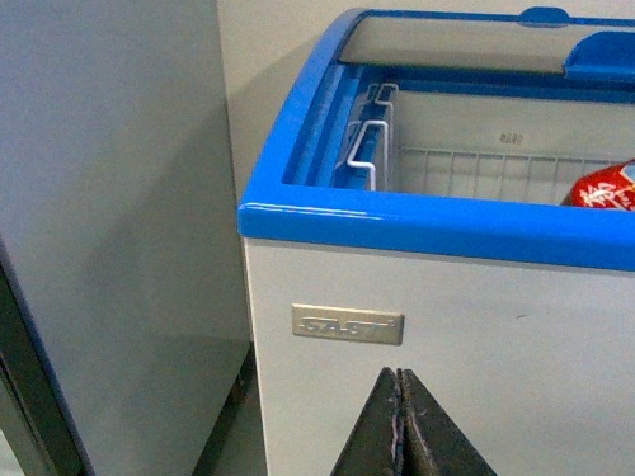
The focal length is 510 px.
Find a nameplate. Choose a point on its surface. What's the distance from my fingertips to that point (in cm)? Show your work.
Where the fingertips would meet: at (393, 387), depth ~ 10.2 cm
Nameplate: at (347, 325), depth ~ 31.1 cm
Forward = object depth - fingertip depth = 31.1 - 10.2 = 20.9 cm
Right of the fingertips ~ -1.0 cm
Down from the fingertips ~ 0.6 cm
Straight-line distance = sqrt(forward**2 + right**2 + down**2) = sqrt(20.9**2 + (-1.0)**2 + 0.6**2) = 20.9 cm
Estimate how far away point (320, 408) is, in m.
0.353
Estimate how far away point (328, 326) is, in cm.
31.4
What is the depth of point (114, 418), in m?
0.598
